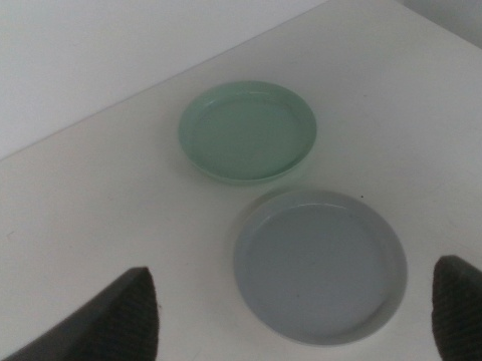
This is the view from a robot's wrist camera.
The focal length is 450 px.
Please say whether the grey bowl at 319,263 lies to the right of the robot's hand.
Yes.
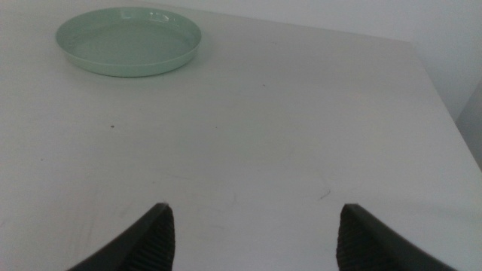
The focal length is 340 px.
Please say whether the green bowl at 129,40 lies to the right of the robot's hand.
No.
